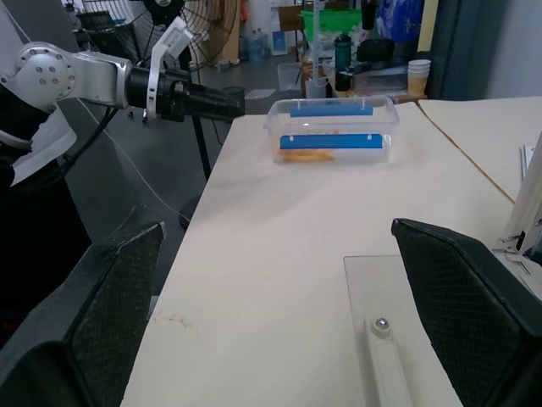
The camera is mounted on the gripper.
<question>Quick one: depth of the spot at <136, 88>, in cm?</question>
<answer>37.8 cm</answer>
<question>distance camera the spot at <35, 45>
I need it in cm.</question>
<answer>32.6 cm</answer>
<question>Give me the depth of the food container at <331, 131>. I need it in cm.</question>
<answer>47.2 cm</answer>
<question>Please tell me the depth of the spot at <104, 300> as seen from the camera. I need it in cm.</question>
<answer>6.3 cm</answer>
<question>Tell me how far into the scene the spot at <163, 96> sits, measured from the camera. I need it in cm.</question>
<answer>37.9 cm</answer>
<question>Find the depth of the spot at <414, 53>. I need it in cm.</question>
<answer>103.9 cm</answer>
